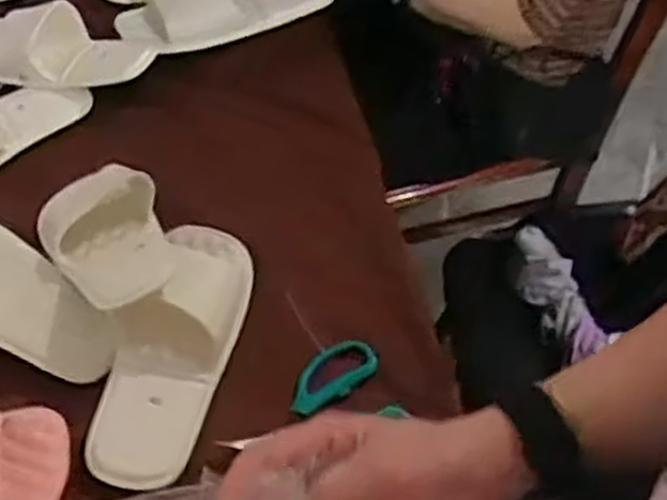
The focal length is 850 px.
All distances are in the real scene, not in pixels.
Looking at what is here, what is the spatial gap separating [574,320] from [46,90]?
0.685 metres

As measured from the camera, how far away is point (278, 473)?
397mm

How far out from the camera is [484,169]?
52.01 inches

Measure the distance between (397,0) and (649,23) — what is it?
399mm

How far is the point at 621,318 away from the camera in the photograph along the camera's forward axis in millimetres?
1065

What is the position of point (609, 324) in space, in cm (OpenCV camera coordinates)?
(34.7, 9.4, 106.6)

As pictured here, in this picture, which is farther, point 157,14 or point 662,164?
point 662,164

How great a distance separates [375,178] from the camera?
0.865 m

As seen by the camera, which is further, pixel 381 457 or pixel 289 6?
pixel 289 6

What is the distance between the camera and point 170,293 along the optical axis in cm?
69.3

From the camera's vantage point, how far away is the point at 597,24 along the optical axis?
43.45 inches

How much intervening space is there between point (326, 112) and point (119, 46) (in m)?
0.260

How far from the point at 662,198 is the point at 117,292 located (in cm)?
74.7

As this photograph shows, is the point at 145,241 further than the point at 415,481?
Yes

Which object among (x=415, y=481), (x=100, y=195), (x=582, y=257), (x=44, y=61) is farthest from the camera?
(x=582, y=257)

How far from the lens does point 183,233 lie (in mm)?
785

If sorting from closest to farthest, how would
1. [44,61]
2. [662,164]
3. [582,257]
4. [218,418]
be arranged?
1. [218,418]
2. [44,61]
3. [582,257]
4. [662,164]

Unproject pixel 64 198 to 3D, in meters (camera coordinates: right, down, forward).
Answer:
(-0.252, -0.048, 0.792)

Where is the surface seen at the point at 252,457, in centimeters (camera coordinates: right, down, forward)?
(-3.9, 9.9, 40.0)

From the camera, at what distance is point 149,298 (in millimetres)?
685

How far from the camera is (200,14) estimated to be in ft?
3.132

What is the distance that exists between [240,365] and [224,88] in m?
0.317

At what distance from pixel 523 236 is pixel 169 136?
1.679 ft
